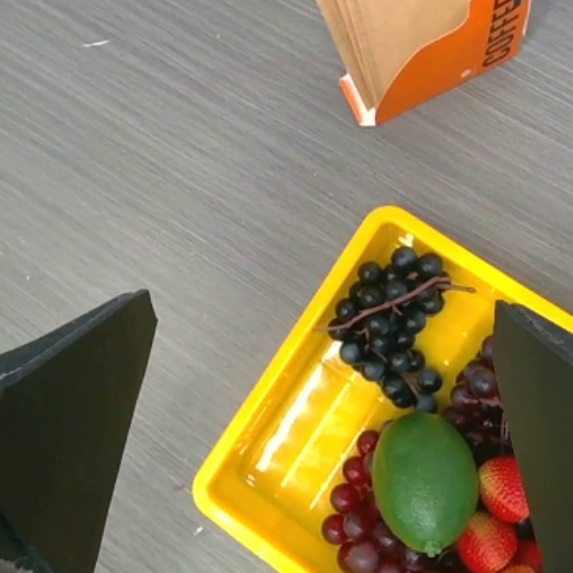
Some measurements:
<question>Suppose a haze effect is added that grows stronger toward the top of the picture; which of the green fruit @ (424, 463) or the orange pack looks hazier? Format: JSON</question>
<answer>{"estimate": "the orange pack"}</answer>
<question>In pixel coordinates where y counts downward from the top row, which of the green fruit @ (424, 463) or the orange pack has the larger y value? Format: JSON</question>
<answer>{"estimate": "the green fruit"}</answer>
